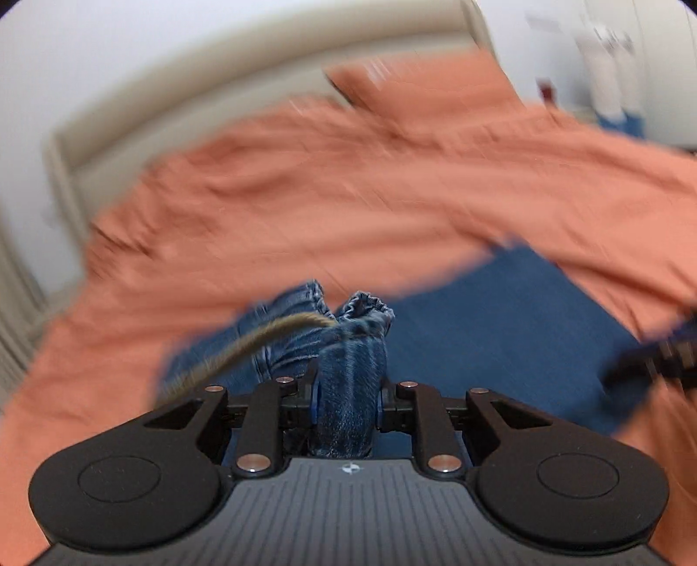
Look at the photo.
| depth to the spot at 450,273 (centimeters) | 32 |
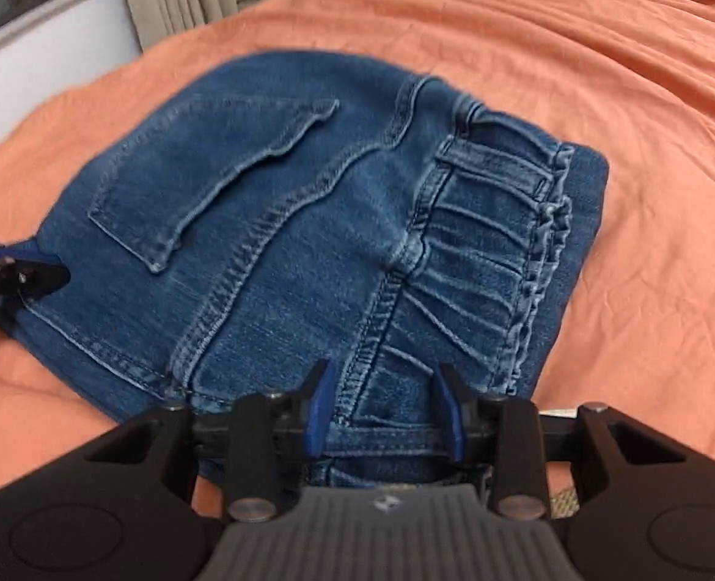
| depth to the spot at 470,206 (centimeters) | 18 |
